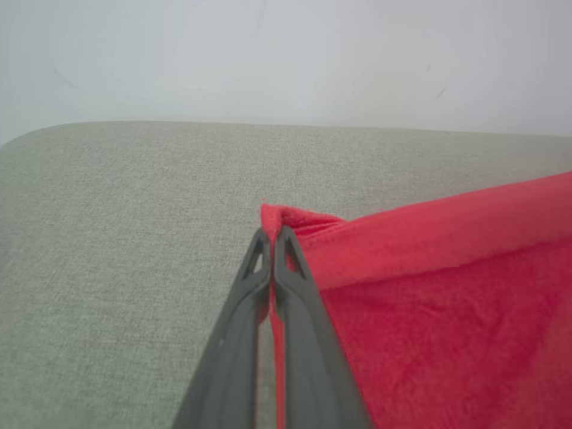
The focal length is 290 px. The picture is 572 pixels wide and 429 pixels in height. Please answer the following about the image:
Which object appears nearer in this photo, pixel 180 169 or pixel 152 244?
pixel 152 244

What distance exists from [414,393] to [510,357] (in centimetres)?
5.8

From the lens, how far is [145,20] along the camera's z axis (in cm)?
37.2

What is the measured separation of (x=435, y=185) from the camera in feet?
0.79

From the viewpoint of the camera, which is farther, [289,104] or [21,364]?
[289,104]

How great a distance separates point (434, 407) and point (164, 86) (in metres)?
0.48

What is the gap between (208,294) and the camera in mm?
156

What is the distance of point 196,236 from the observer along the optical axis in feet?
0.61

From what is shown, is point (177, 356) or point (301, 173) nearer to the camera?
point (177, 356)

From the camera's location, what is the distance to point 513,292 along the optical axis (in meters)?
0.17

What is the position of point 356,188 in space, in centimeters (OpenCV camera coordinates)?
(5.5, -2.0, 23.1)

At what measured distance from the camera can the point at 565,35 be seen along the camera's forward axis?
1.304 ft

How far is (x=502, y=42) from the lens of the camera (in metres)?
0.40

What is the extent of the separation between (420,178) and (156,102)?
394mm

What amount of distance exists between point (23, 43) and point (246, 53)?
1.042 ft

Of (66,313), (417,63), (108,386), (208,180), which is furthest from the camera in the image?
(417,63)

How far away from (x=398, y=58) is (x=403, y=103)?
0.07 meters

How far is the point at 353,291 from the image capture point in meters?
0.16

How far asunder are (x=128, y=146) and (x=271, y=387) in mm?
257

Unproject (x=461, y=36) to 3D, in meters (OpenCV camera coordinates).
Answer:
(0.236, -0.240, 0.400)

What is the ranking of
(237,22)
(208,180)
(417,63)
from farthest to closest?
(417,63) → (237,22) → (208,180)

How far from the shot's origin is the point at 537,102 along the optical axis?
1.500 feet

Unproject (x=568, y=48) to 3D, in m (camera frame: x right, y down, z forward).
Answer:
(0.395, -0.233, 0.408)
